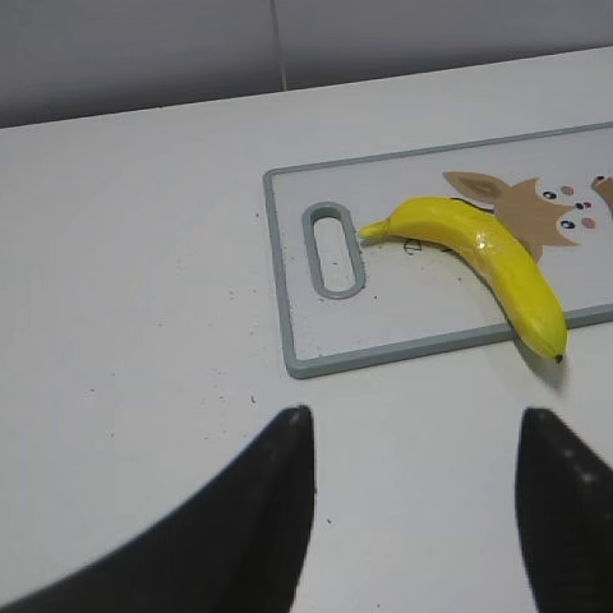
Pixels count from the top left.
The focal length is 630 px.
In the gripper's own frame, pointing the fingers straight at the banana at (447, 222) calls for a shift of 1.2 inches right and 2.1 inches down.
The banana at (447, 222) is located 14.7 inches from the end effector's fingertips.
